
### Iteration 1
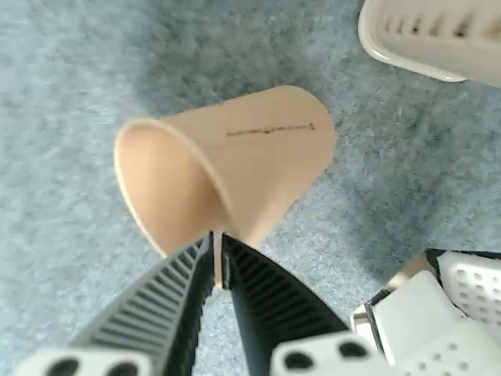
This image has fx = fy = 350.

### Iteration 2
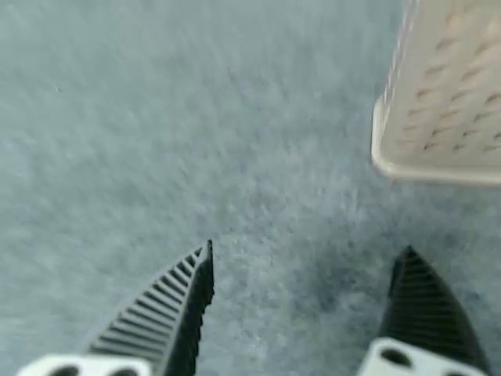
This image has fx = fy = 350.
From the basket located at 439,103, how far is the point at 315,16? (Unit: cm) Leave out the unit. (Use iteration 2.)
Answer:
21.0
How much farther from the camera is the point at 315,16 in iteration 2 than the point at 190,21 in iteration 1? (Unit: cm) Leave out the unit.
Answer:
15.9
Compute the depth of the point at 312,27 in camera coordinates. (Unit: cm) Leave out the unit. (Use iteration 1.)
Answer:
18.4
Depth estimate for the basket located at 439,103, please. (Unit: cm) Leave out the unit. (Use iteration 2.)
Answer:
18.0
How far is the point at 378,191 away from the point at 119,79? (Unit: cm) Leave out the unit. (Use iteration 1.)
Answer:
16.4
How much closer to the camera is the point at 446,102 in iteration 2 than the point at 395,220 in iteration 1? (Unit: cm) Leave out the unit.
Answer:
4.0
